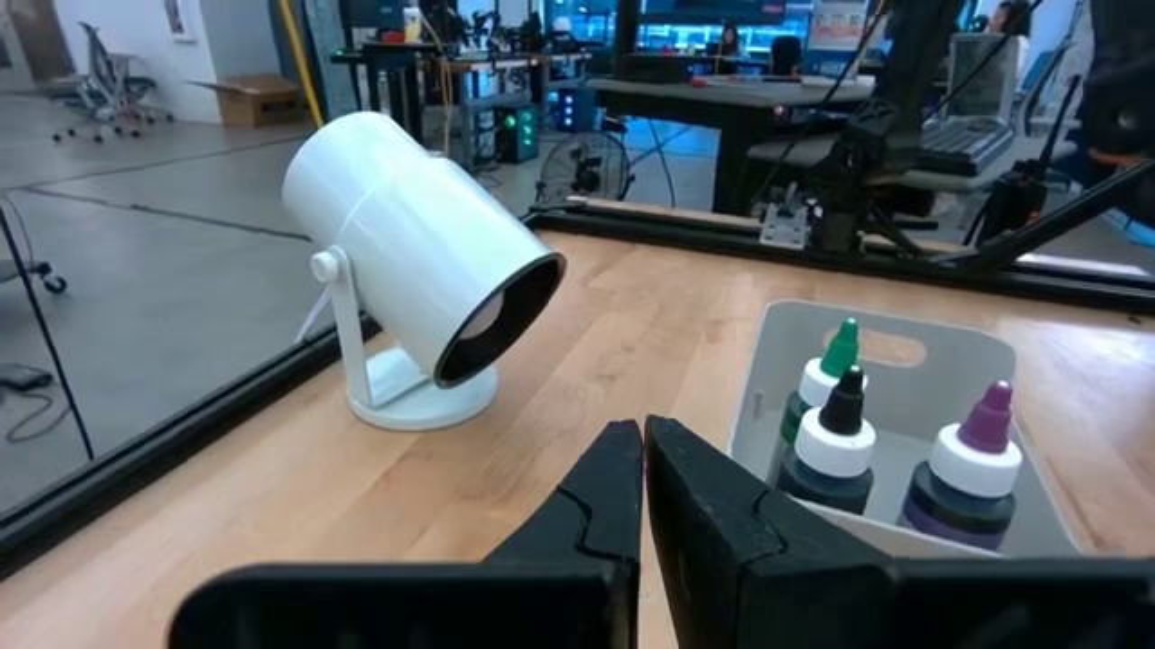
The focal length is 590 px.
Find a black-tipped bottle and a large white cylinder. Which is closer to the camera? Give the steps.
Black-tipped bottle: at (823, 475), depth ≈ 22.7 cm
Large white cylinder: at (455, 269), depth ≈ 31.9 cm
Compare the depths: 22.7 < 31.9
Answer: black-tipped bottle
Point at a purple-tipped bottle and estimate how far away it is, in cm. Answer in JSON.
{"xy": [960, 498], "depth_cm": 21.8}
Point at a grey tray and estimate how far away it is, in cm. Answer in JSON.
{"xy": [924, 395], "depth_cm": 37.4}
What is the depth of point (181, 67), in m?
5.074
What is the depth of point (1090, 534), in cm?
31.5
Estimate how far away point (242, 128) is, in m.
5.409
